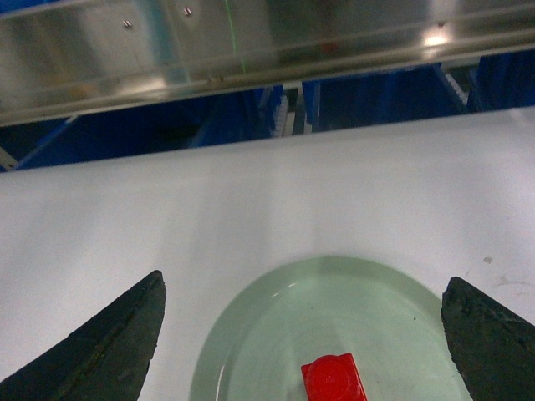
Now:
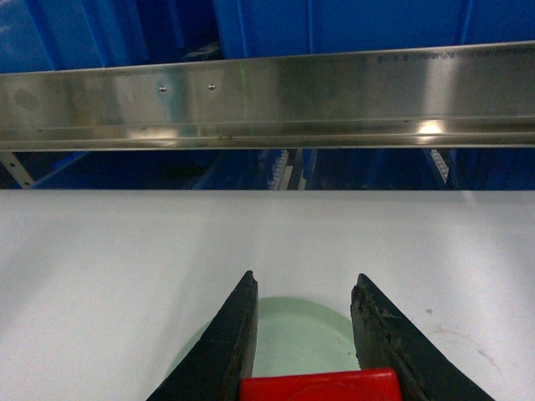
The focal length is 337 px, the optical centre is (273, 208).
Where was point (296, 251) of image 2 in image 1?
[317, 205]
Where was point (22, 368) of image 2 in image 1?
hidden
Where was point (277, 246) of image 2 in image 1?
[295, 202]
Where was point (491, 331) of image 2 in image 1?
out of view
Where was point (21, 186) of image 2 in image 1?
[5, 169]
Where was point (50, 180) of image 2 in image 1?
[34, 159]
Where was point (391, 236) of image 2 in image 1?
[428, 175]
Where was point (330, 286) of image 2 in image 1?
[364, 241]
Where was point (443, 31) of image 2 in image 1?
out of view
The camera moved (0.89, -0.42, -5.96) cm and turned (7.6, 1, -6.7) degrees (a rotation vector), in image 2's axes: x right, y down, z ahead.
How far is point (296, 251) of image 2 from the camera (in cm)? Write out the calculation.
In image 1: (317, 205)
Lens distortion: small
With the camera's turn undone = (317, 205) rotated by (-7.6, -1, 6.7) degrees = (309, 255)
Shift in x = 309 - 296 = 13 px
Pixels from centre = 309 - 273 = 36 px
Depth = (focal length * move right - pixels from centre * move ahead) / shift = (337 * 0.89 - 36 * (-5.96)) / 13 = (299.93 - (-214.56)) / 13 = 514.49 / 13 = 39.6 cm
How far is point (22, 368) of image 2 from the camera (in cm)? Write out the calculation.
In image 1: hidden, so can't triangulate
Depth ≈ 31.7 cm
